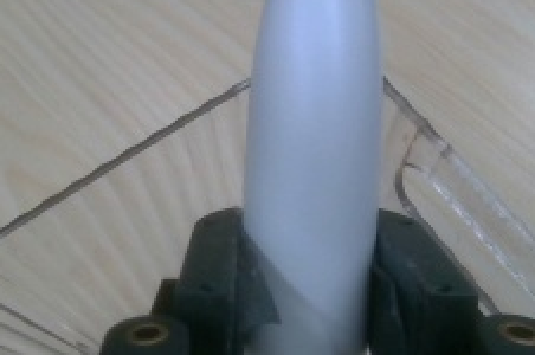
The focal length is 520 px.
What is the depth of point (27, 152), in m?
0.234
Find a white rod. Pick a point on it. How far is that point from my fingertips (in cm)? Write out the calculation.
Where the fingertips would meet: pixel (295, 245), depth ≈ 11.2 cm
White rod: pixel (313, 155), depth ≈ 8.6 cm
Forward = object depth - fingertip depth = 8.6 - 11.2 = -2.6 cm
Right of the fingertips ≈ 0.1 cm
Down from the fingertips ≈ -1.6 cm
Straight-line distance = √(forward² + right² + down²) = √((-2.6)² + 0.1² + (-1.6)²) = 3.1 cm
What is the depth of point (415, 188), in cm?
22.6
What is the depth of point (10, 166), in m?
0.231
